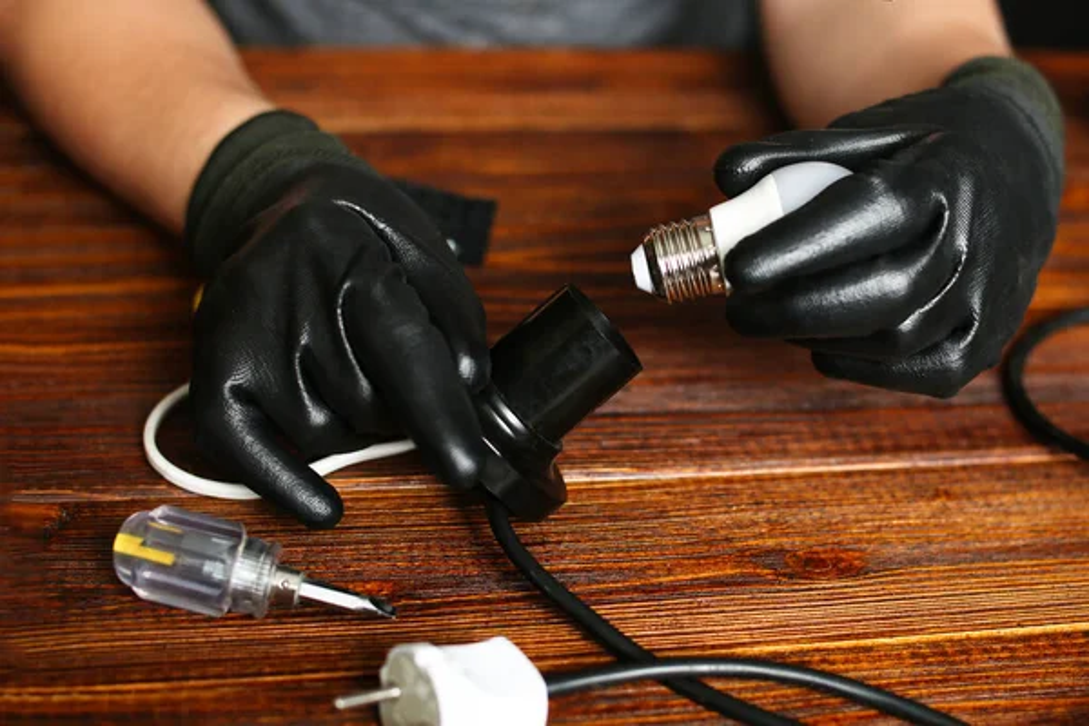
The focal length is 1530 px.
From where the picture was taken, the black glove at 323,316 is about 57.3 cm away.
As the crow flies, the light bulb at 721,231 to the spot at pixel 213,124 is 27.8 cm.
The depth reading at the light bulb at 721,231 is 56.1 cm.
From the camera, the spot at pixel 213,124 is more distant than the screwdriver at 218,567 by 18.3 cm.
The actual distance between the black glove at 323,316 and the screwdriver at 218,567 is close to 10.1 cm.
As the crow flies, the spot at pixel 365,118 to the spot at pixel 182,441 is 26.6 cm.
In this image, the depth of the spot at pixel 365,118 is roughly 82.2 cm.
